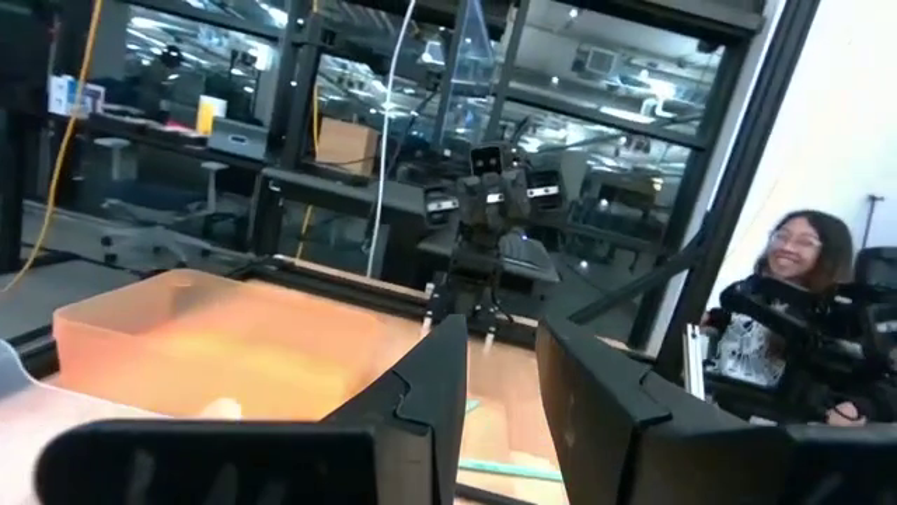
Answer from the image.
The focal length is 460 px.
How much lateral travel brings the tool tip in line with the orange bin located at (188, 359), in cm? 23.6cm left.
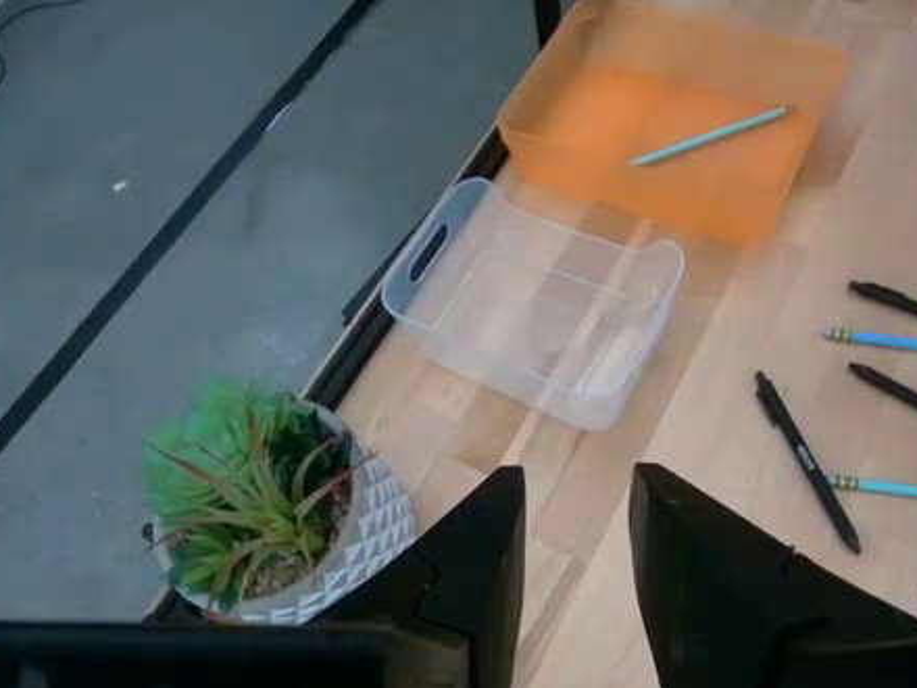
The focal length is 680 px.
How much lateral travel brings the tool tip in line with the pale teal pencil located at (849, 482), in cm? 22.4cm right.
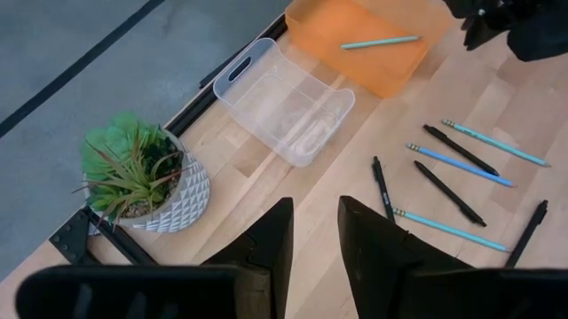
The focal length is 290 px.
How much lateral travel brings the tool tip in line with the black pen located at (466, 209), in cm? 27.7cm right.
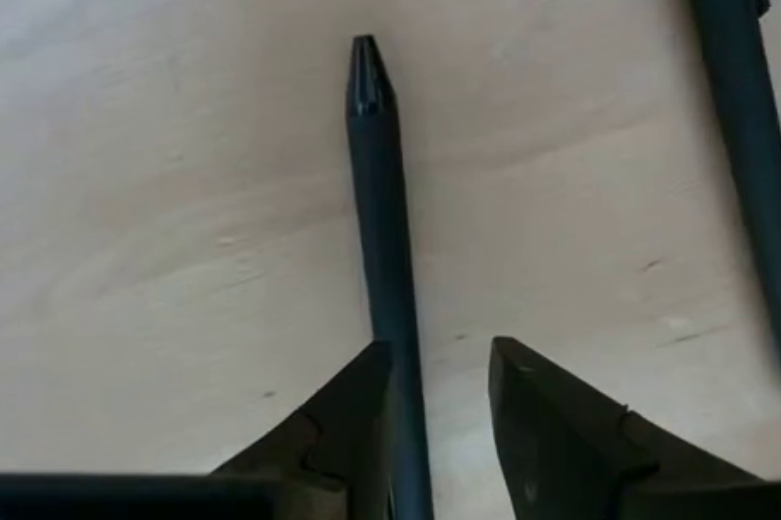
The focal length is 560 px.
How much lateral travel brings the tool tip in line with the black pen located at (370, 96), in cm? 1.2cm left.
